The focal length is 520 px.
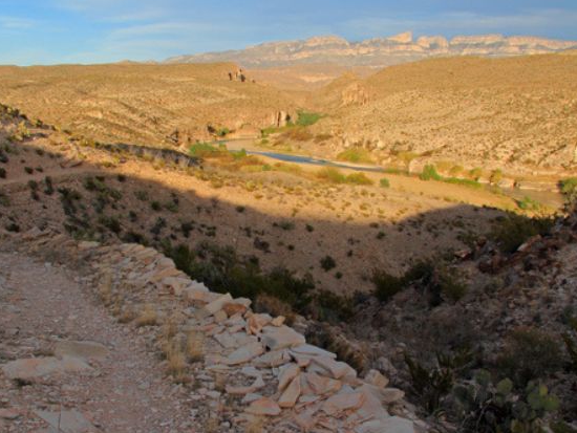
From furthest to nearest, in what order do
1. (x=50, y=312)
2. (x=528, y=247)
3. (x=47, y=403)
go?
(x=528, y=247) > (x=50, y=312) > (x=47, y=403)

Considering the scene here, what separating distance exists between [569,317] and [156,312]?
23.5 feet

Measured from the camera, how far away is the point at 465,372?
8.33 metres

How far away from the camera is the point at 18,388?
16.1 ft

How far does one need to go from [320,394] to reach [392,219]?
28667 millimetres

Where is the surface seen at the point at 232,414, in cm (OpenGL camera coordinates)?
(-53, -187, -484)

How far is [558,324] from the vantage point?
9559mm

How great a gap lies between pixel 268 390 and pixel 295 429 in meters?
0.74

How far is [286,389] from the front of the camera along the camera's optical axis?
4998 mm

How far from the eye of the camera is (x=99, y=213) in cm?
2130

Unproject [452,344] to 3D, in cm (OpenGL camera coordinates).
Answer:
(317, -248, -1015)

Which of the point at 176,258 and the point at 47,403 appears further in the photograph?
the point at 176,258

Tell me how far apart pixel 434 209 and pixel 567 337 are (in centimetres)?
3077

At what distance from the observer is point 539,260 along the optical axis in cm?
1163

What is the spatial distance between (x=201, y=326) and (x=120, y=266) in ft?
12.5

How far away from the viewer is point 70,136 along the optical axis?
30118 mm

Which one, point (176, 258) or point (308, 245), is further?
point (308, 245)

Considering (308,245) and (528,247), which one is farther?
(308,245)

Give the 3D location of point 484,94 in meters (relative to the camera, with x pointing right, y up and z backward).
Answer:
(29.56, 18.38, -80.65)

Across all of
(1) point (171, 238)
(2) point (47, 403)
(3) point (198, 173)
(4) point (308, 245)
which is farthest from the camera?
(3) point (198, 173)

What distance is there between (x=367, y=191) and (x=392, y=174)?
2066 centimetres

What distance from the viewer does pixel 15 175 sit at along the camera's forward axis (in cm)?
2175

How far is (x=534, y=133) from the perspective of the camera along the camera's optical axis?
65156mm
